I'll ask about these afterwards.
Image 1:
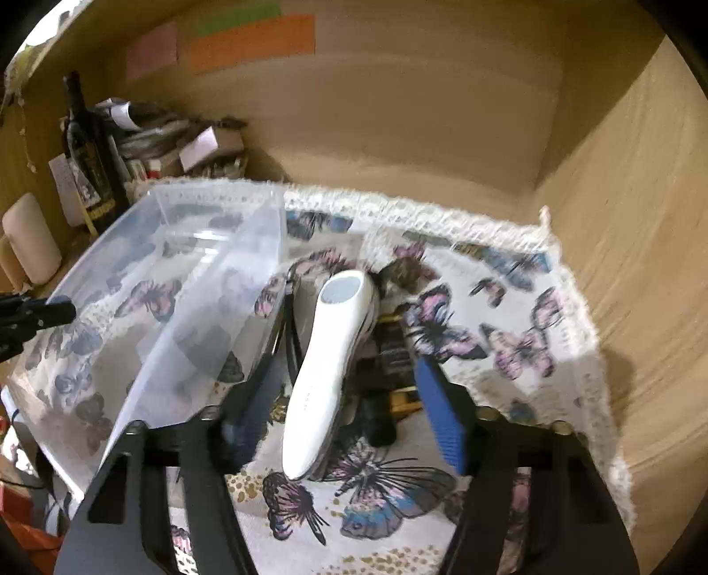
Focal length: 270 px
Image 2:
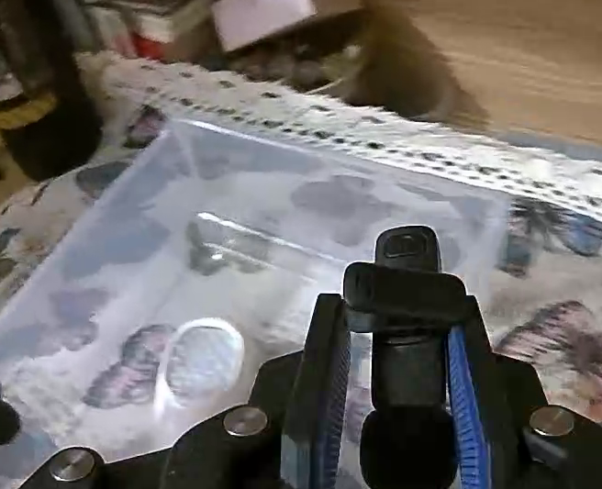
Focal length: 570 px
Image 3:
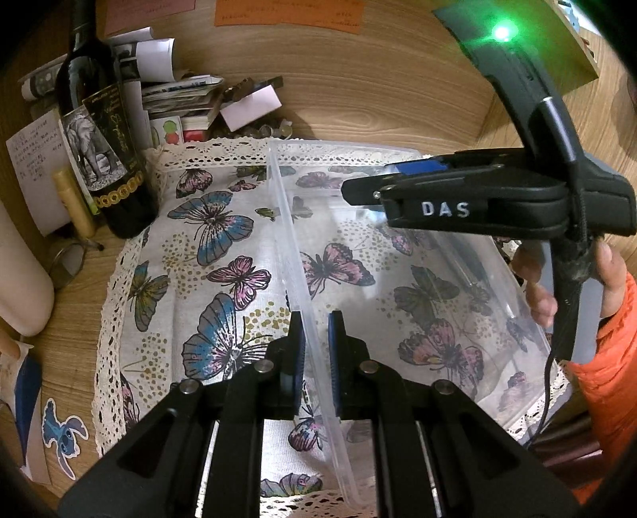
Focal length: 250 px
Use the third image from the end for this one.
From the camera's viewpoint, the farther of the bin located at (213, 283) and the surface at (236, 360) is the surface at (236, 360).
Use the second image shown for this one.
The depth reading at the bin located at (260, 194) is 13 inches.
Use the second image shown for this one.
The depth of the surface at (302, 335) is 10 inches.
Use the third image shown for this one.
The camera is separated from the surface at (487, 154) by 5 inches.
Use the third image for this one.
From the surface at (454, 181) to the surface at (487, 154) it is 4 inches.
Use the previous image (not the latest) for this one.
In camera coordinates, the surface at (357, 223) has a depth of 12 inches.
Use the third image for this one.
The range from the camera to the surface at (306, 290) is 5 inches.
